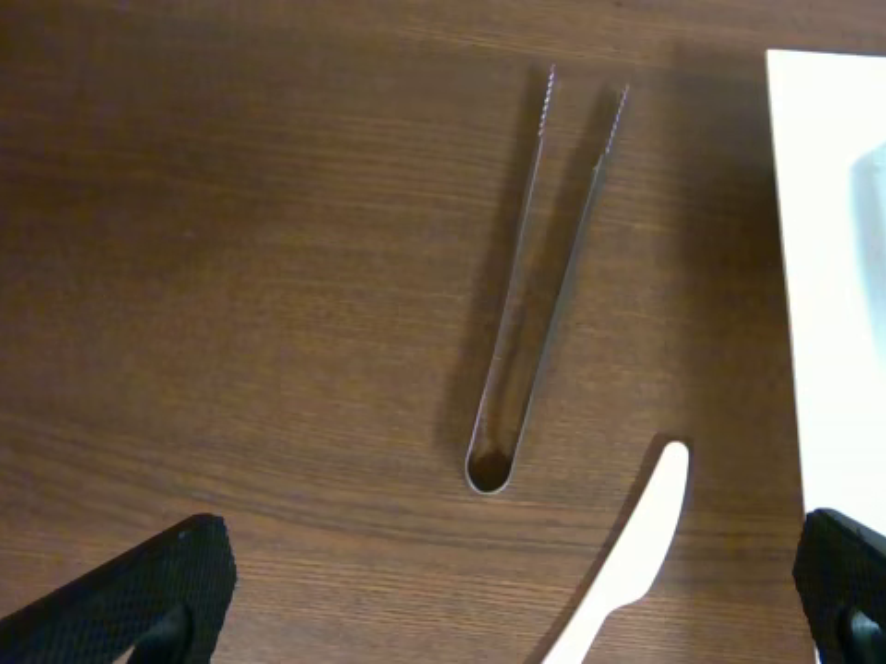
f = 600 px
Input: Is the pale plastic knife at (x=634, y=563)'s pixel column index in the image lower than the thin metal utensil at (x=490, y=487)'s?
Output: no
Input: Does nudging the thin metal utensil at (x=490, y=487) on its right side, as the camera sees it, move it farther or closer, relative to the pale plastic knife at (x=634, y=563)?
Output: farther
